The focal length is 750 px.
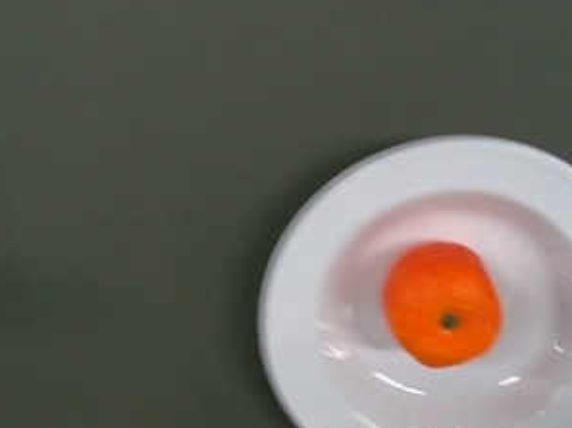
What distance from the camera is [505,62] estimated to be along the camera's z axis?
41.7 cm

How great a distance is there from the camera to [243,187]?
1.449 feet

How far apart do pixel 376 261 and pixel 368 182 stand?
0.056 m

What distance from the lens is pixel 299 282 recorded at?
423 mm

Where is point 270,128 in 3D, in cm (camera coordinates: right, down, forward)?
(-0.9, -5.0, 43.1)

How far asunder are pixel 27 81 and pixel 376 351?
0.260 m

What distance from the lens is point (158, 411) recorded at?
484 mm

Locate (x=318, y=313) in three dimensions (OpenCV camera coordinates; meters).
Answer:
(0.019, 0.057, 0.436)

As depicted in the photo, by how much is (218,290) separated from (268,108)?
116 millimetres

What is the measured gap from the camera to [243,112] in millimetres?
430

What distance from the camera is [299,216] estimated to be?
0.413 m

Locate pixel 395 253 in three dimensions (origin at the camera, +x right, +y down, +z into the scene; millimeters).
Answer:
(63, 23, 438)

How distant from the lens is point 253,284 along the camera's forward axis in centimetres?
45.8

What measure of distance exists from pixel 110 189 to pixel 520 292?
0.820 feet

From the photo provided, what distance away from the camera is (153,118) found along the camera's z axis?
432 millimetres

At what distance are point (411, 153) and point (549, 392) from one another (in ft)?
0.557

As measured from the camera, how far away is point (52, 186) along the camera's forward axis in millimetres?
445

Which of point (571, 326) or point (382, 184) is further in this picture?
point (571, 326)

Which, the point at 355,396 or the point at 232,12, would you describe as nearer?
the point at 232,12

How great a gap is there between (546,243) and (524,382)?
87mm

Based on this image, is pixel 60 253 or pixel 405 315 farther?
pixel 60 253
